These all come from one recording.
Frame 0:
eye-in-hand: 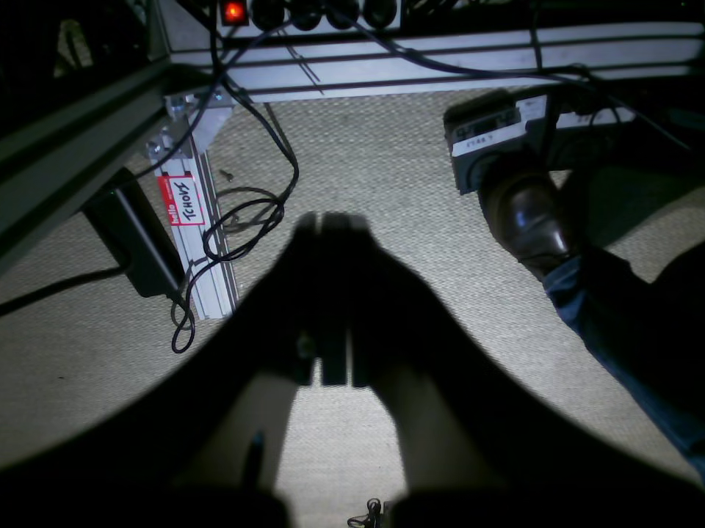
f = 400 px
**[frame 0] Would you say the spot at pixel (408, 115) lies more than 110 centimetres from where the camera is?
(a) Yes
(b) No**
(b) No

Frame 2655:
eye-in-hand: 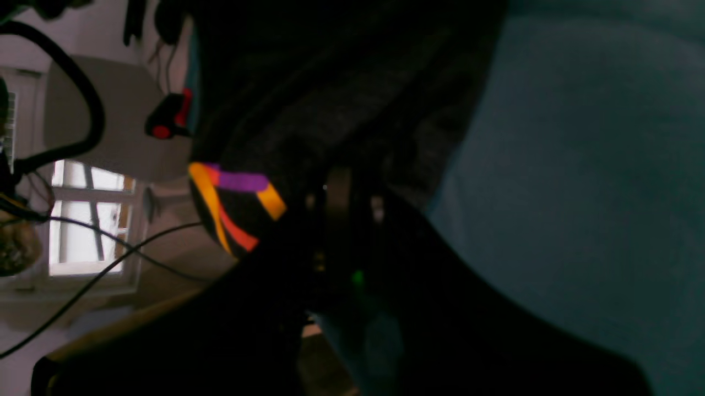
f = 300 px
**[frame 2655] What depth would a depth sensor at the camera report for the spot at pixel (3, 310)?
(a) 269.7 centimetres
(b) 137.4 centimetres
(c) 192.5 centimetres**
(b) 137.4 centimetres

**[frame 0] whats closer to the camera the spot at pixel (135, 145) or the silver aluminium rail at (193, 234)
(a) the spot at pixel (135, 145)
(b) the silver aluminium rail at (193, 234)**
(a) the spot at pixel (135, 145)

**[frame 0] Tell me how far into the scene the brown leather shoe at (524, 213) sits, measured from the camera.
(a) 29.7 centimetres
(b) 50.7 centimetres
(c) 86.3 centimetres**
(b) 50.7 centimetres

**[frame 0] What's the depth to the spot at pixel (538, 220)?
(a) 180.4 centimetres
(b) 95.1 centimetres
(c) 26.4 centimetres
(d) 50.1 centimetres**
(d) 50.1 centimetres

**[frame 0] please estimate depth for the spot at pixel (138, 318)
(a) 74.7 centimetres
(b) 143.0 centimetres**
(a) 74.7 centimetres

